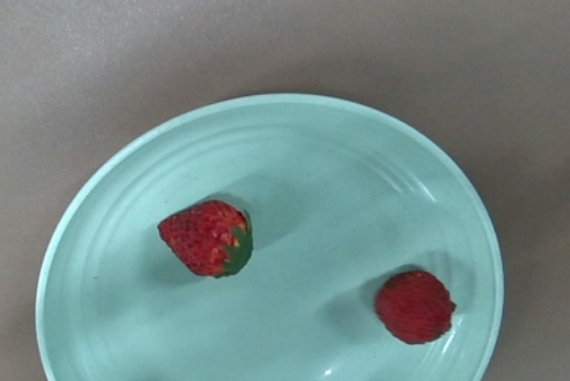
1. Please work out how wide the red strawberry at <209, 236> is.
About 32 mm
